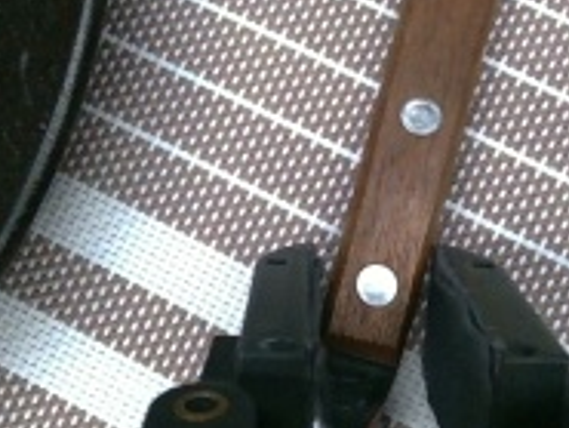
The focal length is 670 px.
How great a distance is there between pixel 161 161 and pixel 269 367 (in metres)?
0.057

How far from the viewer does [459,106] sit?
0.305ft

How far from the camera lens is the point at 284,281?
8.5 centimetres

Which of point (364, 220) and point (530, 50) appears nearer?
point (364, 220)

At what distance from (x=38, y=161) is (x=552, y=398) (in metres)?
0.071

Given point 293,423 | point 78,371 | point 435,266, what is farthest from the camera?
point 78,371

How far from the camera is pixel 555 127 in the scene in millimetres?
113

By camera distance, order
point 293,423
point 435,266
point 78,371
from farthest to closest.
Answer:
point 78,371 > point 435,266 > point 293,423

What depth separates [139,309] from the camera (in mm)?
113

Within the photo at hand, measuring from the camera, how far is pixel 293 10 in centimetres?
11.9

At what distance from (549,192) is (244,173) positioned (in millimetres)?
52

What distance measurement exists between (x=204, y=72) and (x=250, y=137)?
14mm

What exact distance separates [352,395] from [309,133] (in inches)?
1.85

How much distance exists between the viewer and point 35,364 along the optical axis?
11.3cm

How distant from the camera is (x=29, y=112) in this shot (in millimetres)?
96

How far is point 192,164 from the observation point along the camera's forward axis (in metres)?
0.116

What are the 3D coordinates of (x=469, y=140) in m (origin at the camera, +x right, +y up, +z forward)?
(0.032, 0.013, 0.114)

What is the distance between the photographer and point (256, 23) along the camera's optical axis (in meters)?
0.119

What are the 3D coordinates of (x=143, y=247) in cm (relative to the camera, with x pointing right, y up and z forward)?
(-2.4, -0.6, 11.4)

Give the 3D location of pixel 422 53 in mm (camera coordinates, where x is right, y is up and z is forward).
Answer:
(19, 22, 94)

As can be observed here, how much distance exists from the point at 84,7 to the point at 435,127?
0.051 meters

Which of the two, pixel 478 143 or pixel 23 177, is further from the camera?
pixel 478 143

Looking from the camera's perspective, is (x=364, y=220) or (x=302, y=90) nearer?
(x=364, y=220)
